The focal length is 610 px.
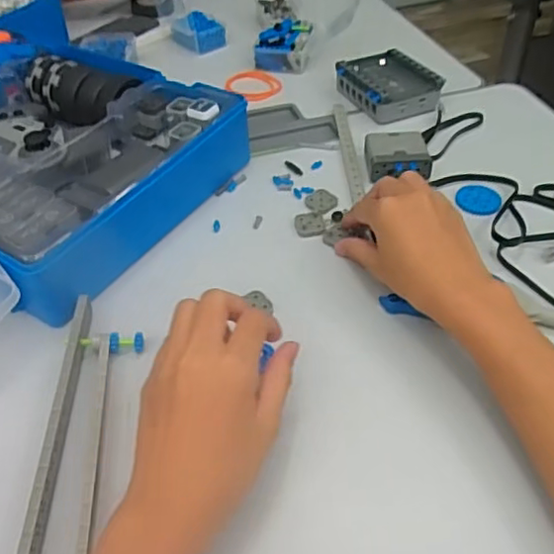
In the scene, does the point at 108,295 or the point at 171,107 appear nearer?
the point at 108,295

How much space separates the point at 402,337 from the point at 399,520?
127 mm

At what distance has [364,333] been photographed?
452 mm

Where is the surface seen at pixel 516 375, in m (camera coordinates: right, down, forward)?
(0.140, 0.057, 0.357)

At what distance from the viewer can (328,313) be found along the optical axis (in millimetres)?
466

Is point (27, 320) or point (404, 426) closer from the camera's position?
point (404, 426)

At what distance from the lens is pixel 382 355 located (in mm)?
440

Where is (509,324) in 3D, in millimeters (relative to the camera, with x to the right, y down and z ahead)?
(143, 29, 375)

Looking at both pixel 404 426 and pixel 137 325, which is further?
pixel 137 325

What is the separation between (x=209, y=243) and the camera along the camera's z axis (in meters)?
0.518

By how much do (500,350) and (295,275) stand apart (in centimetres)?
18.1

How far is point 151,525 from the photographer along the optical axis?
293 millimetres

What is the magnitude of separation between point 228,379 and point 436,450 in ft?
0.531

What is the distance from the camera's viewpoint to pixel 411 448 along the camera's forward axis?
1.315 ft

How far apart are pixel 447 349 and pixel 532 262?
122 millimetres

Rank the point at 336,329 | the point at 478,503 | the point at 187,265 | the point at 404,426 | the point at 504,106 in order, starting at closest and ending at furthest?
1. the point at 478,503
2. the point at 404,426
3. the point at 336,329
4. the point at 187,265
5. the point at 504,106

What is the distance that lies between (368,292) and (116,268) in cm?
20.1

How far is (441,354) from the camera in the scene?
42.9 centimetres

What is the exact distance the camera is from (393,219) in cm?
42.5

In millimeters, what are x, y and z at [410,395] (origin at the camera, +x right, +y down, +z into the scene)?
(91, 81, 421)

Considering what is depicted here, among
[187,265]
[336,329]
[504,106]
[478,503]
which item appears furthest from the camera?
[504,106]

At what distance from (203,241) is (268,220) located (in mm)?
61

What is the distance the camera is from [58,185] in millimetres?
526
